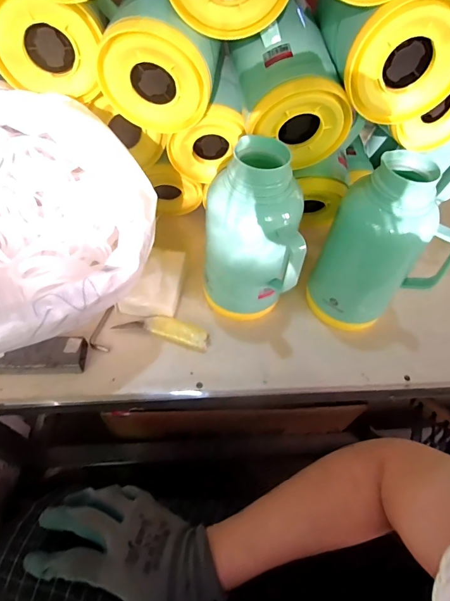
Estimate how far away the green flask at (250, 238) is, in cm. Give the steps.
Edges: (253, 135), (253, 319)
Actual size: about 26.2 cm
Size in pixels = 319 - 135 = 184 px
Focal length: about 370 px
Depth = focal length * actual size / size in pixels = 370 * 26.2 / 184 = 52.7 cm
